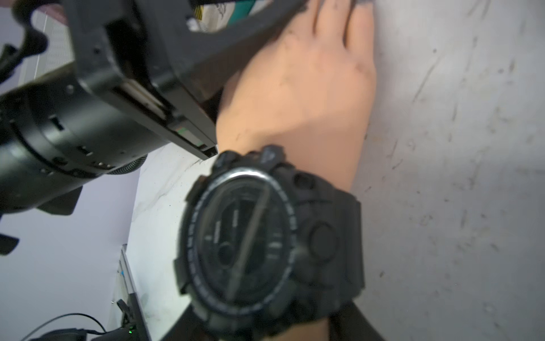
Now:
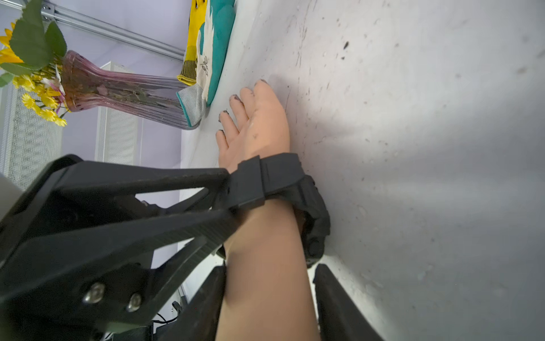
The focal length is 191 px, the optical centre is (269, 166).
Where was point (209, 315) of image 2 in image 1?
on the gripper
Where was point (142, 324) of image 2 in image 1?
moved
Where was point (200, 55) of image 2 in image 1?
out of view
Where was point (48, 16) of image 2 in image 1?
out of view
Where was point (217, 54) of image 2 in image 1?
out of view
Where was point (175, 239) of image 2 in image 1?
moved
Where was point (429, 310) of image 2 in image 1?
out of view
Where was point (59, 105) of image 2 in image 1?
out of view
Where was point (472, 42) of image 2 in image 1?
out of view
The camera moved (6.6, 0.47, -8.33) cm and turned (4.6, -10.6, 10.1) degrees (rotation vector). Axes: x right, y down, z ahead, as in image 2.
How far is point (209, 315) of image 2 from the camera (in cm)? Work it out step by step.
Match in image 1: it moves with the camera, so can't triangulate
Estimated depth ≈ 7.0 cm
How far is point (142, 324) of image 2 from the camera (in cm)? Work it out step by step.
Match in image 1: it moved, so can't triangulate
Estimated depth ≈ 9.9 cm
